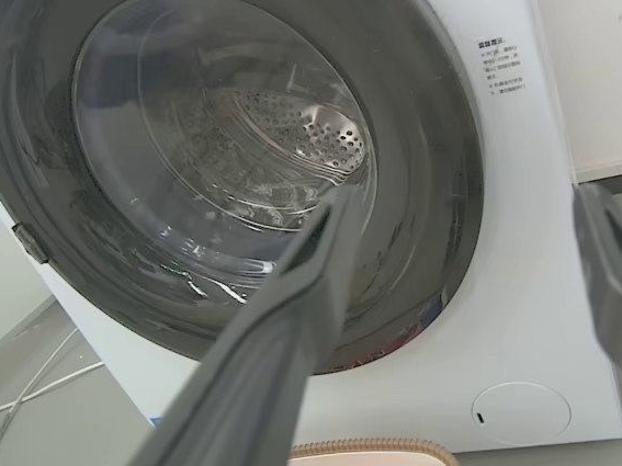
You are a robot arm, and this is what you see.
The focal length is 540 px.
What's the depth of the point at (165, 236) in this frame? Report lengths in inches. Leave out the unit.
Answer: 25.7
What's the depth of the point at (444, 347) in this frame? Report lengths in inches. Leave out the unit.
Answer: 23.2
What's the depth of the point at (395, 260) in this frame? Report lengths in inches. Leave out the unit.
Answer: 19.6
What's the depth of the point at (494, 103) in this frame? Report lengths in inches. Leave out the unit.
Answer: 16.5
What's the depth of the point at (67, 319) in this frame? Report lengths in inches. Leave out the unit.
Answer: 63.4
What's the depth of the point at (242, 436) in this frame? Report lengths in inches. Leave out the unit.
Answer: 2.8
